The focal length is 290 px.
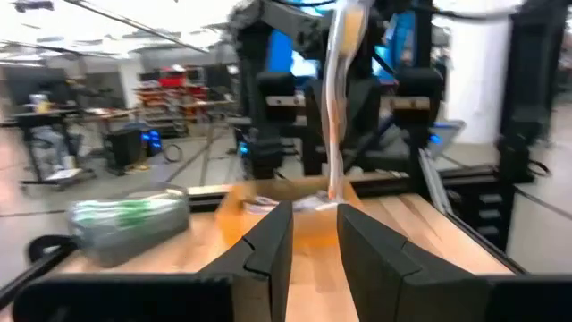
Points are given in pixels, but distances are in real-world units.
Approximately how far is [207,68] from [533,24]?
5.263 metres

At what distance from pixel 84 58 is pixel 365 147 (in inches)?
220.93

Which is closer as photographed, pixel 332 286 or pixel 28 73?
pixel 332 286

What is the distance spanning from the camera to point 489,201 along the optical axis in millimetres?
676

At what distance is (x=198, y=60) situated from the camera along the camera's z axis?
16.994ft

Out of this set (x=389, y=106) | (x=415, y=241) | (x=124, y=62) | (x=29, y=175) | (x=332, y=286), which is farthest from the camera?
(x=124, y=62)

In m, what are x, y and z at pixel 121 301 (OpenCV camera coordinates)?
(-0.021, 0.017, 0.036)

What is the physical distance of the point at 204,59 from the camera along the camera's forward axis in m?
5.191

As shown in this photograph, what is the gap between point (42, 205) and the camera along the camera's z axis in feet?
10.136

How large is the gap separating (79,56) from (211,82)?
2094 mm

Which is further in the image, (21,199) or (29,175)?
(29,175)

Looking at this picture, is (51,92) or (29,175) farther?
(29,175)

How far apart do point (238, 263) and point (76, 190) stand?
4261 millimetres

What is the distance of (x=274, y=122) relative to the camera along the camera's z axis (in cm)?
34.2

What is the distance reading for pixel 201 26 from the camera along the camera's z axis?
5017 mm

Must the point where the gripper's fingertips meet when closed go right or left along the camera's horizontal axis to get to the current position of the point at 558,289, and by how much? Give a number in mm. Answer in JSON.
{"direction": "right", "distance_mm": 23}

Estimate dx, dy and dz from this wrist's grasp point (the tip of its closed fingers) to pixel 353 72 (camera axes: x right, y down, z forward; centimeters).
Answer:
(5.7, -11.4, 19.0)

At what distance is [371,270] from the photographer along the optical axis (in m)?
0.074

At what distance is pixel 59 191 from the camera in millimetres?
3463

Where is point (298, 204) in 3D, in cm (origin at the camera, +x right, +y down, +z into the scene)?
(2.0, 8.0, 57.0)

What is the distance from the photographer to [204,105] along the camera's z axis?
5428 millimetres

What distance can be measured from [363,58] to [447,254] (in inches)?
13.42

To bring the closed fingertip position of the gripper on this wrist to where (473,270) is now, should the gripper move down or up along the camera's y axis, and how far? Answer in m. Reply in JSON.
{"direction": "down", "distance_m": 0.133}

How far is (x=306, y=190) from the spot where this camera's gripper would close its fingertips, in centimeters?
55.0

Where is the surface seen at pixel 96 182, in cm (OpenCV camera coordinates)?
(-247.6, 24.8, 371.0)

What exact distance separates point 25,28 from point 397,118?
19.920ft

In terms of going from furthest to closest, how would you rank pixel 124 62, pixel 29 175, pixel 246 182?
pixel 124 62
pixel 29 175
pixel 246 182
